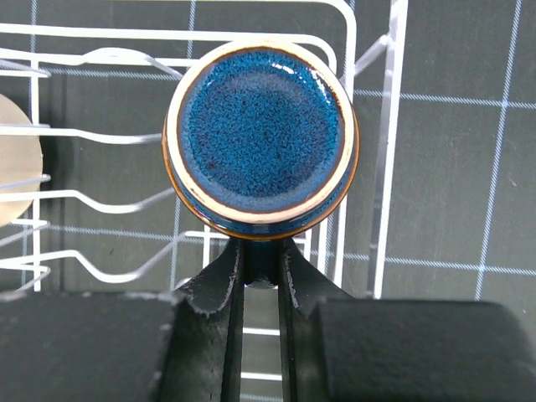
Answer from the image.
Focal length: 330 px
What's the grasp width for the dark blue mug near 261,138, in inches? Number only.
2.4
